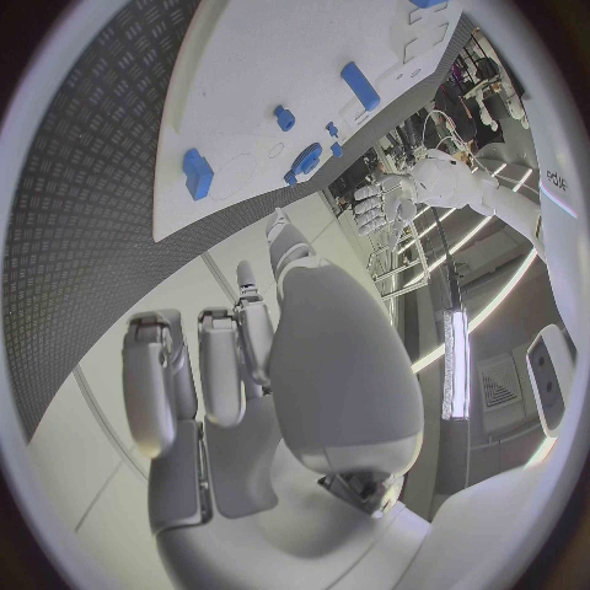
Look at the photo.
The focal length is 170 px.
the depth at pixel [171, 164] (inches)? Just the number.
3.4

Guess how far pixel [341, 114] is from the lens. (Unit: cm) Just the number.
17.8

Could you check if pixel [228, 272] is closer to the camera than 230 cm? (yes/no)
Yes.

